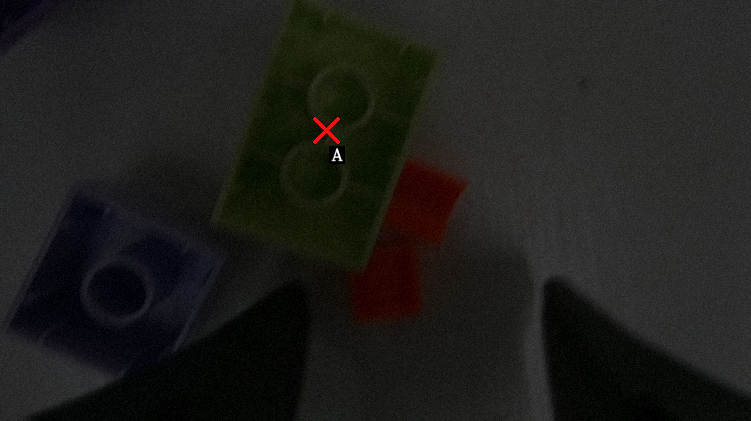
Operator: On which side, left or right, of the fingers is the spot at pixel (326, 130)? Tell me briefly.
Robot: Left, that's it.
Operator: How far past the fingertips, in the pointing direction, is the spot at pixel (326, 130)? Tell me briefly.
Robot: Estimated 0.02 m.
